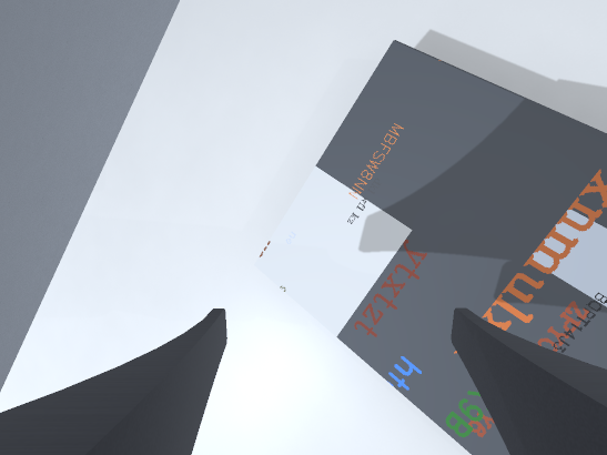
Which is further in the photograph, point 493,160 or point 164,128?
point 164,128

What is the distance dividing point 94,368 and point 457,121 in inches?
11.49

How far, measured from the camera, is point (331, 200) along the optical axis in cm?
15.5

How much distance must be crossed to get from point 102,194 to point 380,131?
0.719 feet

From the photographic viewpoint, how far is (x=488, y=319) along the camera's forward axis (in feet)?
0.41

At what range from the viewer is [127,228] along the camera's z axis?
244mm

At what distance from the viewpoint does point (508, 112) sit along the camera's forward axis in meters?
0.12

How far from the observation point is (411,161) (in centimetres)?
14.0

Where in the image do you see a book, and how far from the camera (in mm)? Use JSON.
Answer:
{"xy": [479, 238], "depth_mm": 128}

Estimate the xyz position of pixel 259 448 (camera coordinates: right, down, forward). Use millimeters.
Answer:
(-25, 128, 193)

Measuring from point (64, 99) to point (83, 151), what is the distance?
0.988 feet

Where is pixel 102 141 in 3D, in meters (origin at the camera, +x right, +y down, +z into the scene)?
(-0.864, -0.374, 1.441)

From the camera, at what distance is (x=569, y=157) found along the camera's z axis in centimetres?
11.6

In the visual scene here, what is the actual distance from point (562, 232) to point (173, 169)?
0.22 metres

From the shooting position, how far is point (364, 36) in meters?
0.17

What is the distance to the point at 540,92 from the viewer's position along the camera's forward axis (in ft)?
0.46
